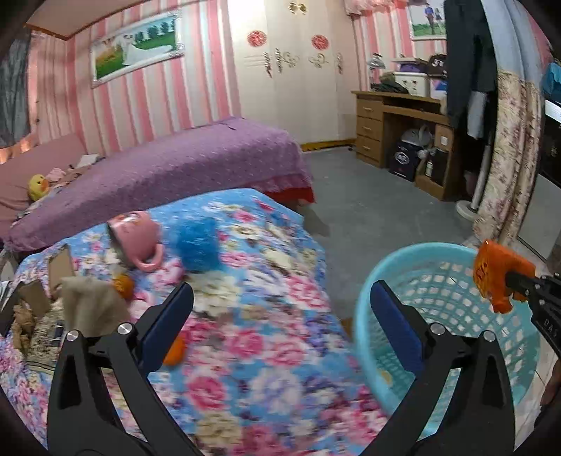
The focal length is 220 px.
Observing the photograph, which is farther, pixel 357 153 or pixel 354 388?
pixel 357 153

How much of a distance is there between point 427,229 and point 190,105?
2785mm

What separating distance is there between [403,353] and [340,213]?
1238 mm

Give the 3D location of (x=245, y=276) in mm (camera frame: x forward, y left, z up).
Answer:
(226, 37, -57)

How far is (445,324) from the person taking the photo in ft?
0.831

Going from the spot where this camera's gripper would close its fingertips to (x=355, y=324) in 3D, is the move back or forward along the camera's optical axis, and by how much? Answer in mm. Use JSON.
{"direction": "forward", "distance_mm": 35}

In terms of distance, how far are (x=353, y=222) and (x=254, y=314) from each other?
107.3cm

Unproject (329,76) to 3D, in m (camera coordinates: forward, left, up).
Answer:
(2.094, -0.583, 1.740)

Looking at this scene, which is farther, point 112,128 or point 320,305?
point 112,128

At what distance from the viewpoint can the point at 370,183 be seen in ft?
5.225

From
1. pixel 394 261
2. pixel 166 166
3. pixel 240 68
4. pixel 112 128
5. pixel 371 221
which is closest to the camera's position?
pixel 394 261

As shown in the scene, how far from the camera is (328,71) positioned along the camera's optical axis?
2063 millimetres

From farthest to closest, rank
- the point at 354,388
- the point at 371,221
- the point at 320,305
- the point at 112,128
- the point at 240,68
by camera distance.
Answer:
1. the point at 112,128
2. the point at 240,68
3. the point at 371,221
4. the point at 320,305
5. the point at 354,388

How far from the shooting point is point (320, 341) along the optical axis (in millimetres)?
162

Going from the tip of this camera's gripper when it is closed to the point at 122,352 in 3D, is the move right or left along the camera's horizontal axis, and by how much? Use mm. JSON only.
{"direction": "left", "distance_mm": 52}

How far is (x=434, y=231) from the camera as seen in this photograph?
3.311 ft

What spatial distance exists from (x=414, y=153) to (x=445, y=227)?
77.4 centimetres

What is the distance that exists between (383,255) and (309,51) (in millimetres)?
2303

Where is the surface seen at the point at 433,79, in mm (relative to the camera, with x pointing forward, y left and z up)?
(1169, -1293, 1213)

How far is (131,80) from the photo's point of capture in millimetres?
1779

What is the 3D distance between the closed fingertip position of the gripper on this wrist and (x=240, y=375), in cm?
9.3

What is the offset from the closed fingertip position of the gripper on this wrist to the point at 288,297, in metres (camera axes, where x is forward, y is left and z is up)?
(0.072, -0.008, -0.038)

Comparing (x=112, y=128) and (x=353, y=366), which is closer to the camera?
(x=353, y=366)

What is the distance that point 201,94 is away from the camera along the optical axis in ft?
7.416

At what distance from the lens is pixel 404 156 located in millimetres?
1579

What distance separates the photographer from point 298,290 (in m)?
0.213

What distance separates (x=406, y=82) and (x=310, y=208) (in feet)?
5.118
